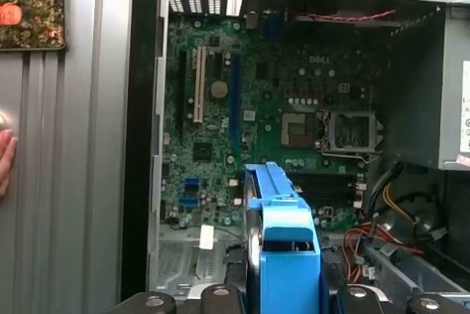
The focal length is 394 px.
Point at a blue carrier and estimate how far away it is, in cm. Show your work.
Position in the image: (285, 261)
Opposite edges: (260, 248), (317, 242)
Size in pixels = √((317 - 260)² + (248 - 242)²) = 57 px
Actual size ≈ 2.1 cm
Depth = focal length × actual size / size in pixels = 394 × 2.1 / 57 = 14.5 cm
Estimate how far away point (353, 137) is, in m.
0.47
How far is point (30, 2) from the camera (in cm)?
44.6
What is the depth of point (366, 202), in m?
0.48
